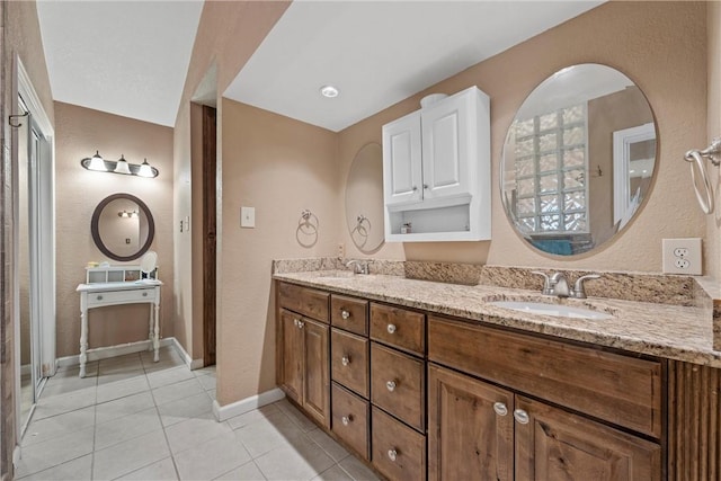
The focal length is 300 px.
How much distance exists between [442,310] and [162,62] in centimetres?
327

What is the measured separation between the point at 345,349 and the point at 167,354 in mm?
2581

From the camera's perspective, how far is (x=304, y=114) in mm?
2195

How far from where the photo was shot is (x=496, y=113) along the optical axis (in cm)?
152

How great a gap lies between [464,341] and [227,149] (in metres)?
1.79

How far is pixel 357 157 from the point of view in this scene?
2.34 meters

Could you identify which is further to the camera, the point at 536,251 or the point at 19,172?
the point at 19,172

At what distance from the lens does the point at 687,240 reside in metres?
1.02

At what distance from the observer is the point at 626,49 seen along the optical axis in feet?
3.79

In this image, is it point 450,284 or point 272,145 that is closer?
point 450,284

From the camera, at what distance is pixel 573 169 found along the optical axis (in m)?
1.28

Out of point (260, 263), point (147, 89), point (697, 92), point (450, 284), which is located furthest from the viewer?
point (147, 89)

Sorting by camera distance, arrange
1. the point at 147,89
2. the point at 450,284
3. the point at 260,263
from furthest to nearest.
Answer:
the point at 147,89 > the point at 260,263 > the point at 450,284

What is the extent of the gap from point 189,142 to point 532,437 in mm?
3039

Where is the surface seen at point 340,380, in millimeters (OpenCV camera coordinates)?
(-100, 707, 1499)

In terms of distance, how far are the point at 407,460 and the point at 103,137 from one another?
12.7ft

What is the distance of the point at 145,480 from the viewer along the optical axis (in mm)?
1389

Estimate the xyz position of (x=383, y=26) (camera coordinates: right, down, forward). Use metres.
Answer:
(0.10, -0.94, 1.30)

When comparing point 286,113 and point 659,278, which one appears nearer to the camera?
point 659,278

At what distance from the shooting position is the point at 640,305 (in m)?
1.02

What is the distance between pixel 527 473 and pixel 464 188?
112 centimetres

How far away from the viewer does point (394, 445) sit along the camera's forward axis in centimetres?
122

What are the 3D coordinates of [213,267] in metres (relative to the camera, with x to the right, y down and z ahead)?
(-1.35, 0.25, 2.73)
